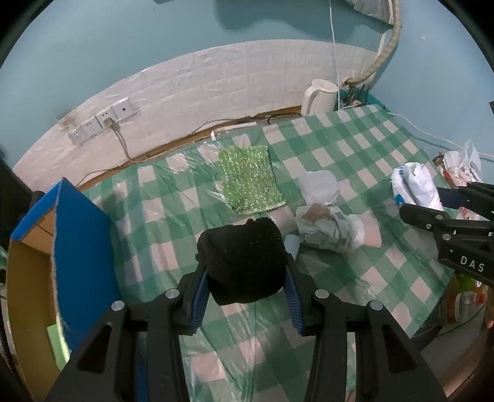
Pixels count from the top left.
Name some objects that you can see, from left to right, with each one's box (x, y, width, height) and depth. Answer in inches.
- white wall socket: [96, 106, 22, 23], 21.3 in
- white wall socket: [111, 97, 25, 24], 22.2 in
- green glittery cloth: [219, 145, 67, 69], 10.0 in
- crumpled plastic bag: [295, 204, 86, 50], 7.8 in
- white plastic pitcher: [301, 79, 37, 37], 25.4 in

